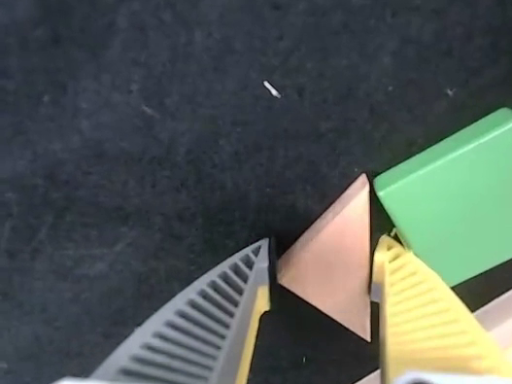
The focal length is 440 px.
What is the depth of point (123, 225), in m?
0.116
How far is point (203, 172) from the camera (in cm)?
11.0
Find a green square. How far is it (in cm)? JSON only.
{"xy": [465, 200], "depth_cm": 10.6}
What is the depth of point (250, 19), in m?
0.095
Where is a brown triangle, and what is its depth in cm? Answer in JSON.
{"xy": [330, 278], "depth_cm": 11.6}
